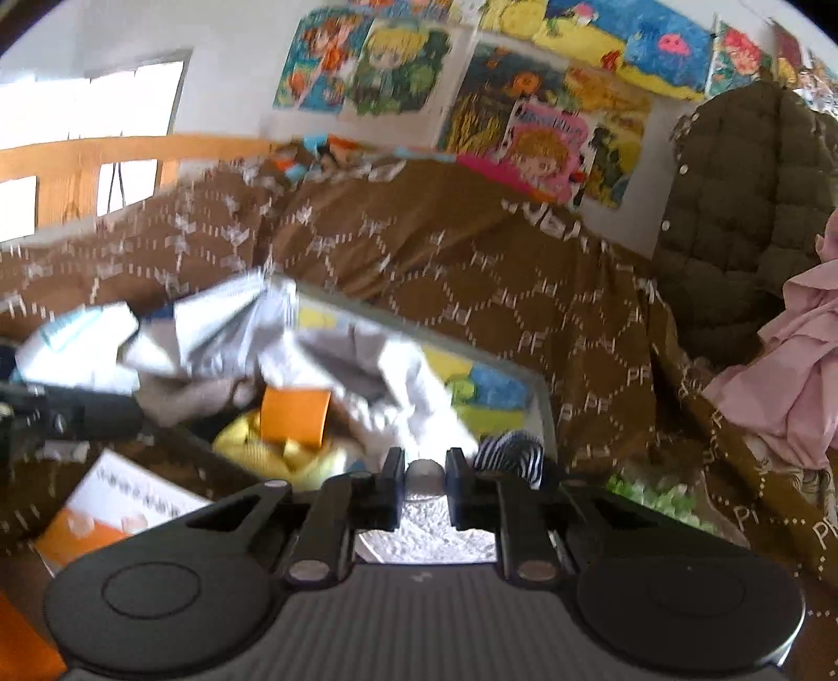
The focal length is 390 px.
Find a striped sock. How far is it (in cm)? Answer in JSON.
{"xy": [510, 453], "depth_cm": 29.1}
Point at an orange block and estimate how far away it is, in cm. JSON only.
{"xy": [294, 414], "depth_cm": 22.5}
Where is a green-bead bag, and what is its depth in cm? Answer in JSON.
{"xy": [654, 497], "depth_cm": 25.0}
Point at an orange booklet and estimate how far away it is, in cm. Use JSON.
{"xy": [115, 513], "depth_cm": 13.3}
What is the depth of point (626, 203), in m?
0.91
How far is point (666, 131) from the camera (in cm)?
79.2
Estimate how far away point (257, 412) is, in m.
0.24
